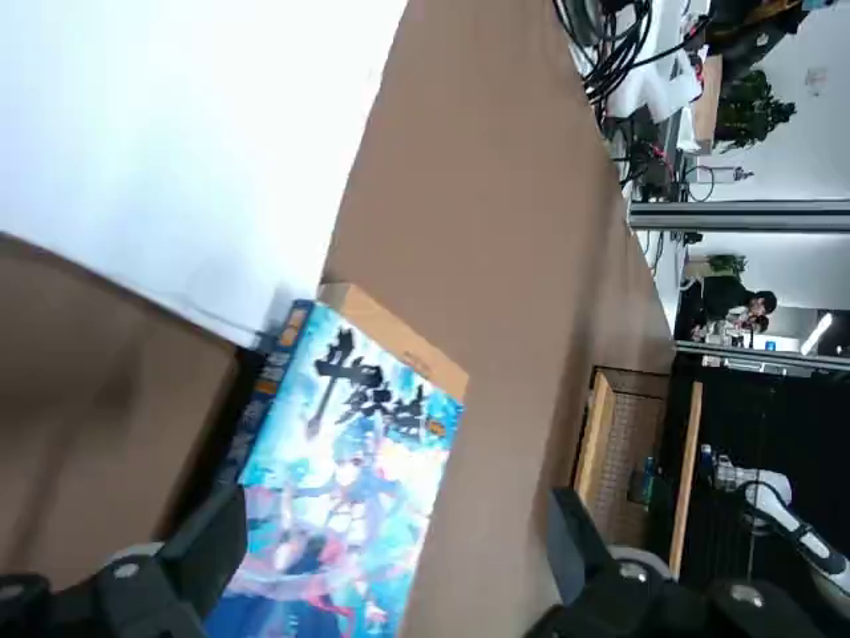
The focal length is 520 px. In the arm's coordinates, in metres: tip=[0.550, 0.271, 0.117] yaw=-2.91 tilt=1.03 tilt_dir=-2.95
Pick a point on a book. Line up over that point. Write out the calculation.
Book: pixel (338, 457)
Where the gripper would land: (180, 426)
Offset right in the image ≈ 0.058 m
Offset up in the image ≈ -0.027 m
Image right, in the arm's axes = (cos(yaw), sin(yaw)) = (cos(-2.91), sin(-2.91)) = (-0.973, -0.230)
Image up, in the arm's axes = (-sin(yaw), cos(yaw)) = (0.230, -0.973)
Move = offset right × image right + offset up × image up = 0.058 × (-0.973, -0.230) + (-0.027) × (0.230, -0.973) = (-0.063, 0.013) m
Goal = tip + move = (0.550, 0.271) + (-0.063, 0.013) = (0.487, 0.284) m
Distance to move = √((-0.063)² + 0.013²) = 0.064 m
Already lined up (within 0.02 m)? 0.064 ≥ 0.02, so no
